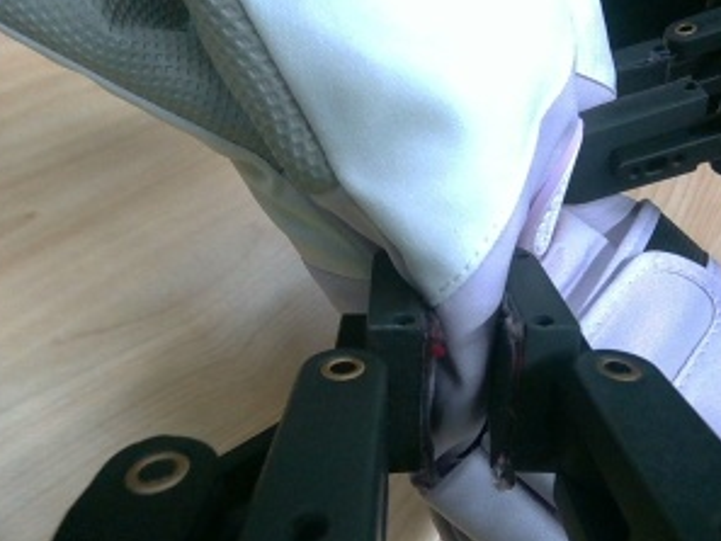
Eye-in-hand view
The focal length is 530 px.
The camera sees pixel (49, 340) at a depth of 0.21 metres.
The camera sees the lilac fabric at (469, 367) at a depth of 0.09 metres.
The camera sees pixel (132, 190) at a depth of 0.26 metres.
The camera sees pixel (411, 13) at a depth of 0.07 metres.
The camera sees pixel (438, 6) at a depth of 0.07 metres.
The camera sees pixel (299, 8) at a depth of 0.07 metres.
